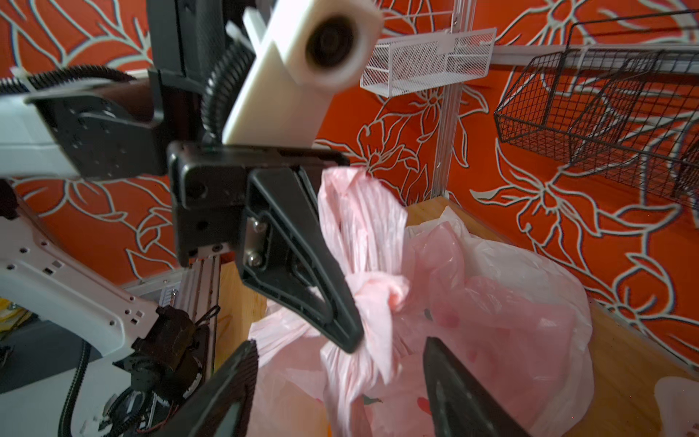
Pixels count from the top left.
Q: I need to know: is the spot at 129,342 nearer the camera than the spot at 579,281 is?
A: Yes
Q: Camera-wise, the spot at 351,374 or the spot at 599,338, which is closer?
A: That's the spot at 351,374.
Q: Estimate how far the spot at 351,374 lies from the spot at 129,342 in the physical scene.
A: Around 378mm.
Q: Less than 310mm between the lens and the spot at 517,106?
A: No
